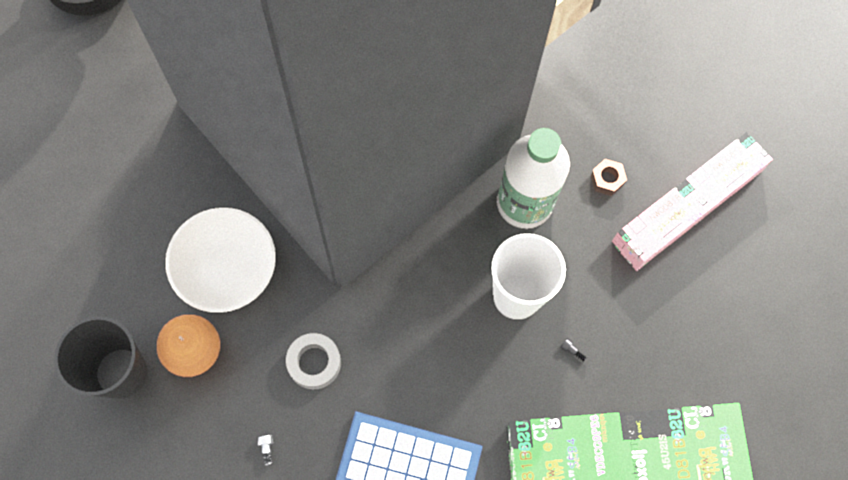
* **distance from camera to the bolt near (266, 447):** 97.1 cm
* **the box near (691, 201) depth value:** 103.4 cm
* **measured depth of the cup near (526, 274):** 102.8 cm
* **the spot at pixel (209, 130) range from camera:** 102.2 cm
